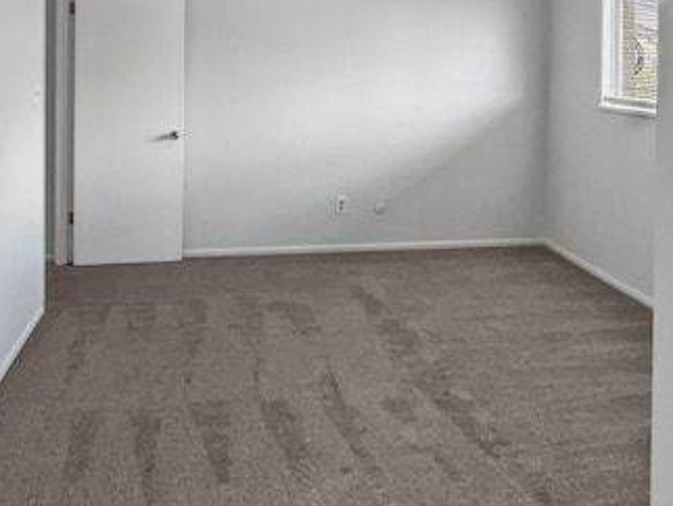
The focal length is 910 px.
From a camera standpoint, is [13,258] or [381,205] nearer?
[13,258]

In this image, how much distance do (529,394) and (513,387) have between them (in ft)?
0.32

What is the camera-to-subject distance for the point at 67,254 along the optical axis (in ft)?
20.6

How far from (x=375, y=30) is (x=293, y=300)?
2256 millimetres

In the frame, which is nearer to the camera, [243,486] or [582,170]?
[243,486]

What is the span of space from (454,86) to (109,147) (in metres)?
2.54

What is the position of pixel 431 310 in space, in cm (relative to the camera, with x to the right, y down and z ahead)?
(54, 32, 524)

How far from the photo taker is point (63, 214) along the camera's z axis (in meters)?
6.23

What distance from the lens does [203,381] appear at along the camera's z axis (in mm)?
4072

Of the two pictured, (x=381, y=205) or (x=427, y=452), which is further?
(x=381, y=205)

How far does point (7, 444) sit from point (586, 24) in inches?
181

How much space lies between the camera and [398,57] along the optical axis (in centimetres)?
660

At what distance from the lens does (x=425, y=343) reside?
463 cm

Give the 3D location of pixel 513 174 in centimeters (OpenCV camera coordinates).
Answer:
(134, -60, 692)

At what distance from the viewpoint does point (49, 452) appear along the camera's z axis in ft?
10.9

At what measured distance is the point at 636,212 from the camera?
221 inches

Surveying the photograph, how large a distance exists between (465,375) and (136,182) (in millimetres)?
3036

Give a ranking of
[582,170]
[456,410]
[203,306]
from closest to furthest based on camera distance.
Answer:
1. [456,410]
2. [203,306]
3. [582,170]

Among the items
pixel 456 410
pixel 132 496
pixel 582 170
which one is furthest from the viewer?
pixel 582 170

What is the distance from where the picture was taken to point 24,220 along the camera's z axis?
448 centimetres

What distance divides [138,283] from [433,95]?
2568mm

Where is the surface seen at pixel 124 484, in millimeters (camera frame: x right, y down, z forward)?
(-710, 767, 3080)

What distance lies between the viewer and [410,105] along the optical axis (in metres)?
6.69
